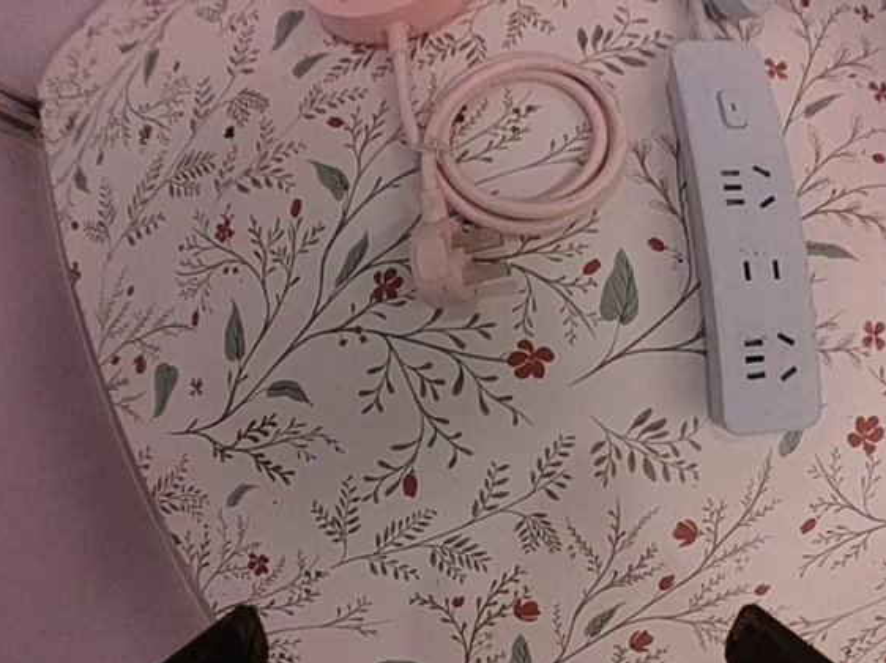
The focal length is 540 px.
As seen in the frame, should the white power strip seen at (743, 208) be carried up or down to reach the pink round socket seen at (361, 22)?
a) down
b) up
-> b
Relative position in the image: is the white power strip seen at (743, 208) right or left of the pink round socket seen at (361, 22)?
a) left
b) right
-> b
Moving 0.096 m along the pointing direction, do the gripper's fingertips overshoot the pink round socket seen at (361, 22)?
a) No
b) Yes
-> a
